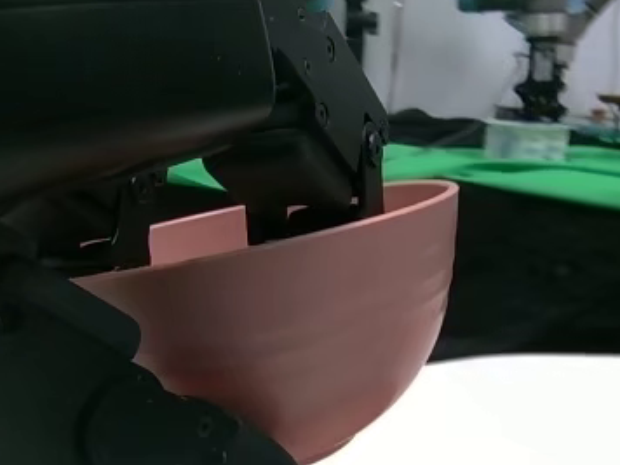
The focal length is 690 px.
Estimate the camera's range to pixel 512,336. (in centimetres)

The range from the camera to pixel 512,336 is 89.9 centimetres.

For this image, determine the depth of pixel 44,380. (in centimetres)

From the viewpoint of this photo, pixel 44,380 is 9.0 centimetres away.

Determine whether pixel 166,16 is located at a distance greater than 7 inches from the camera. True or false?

false

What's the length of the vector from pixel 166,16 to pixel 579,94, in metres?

Measured point to point, pixel 166,16 and pixel 579,94 are 1.961 metres apart.

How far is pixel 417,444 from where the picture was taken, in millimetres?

From the lens, pixel 417,444 is about 403 millimetres away.

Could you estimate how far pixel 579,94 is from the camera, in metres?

In this image, the depth of pixel 579,94 is roughly 1.872 metres.

